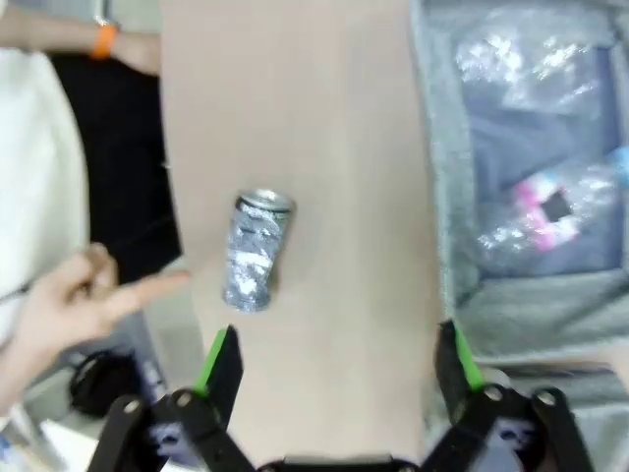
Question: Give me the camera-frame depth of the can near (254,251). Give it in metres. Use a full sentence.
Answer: Along the camera's viewing axis, the can near (254,251) is 0.316 m out.

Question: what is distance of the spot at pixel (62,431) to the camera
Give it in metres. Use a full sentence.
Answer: From the lens, the spot at pixel (62,431) is about 1.098 m away.

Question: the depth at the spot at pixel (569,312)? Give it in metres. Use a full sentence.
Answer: The estimated depth of the spot at pixel (569,312) from the camera is 0.256 m.

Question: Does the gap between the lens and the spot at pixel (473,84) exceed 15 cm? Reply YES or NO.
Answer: YES

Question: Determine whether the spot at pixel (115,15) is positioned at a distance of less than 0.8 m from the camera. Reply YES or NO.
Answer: NO

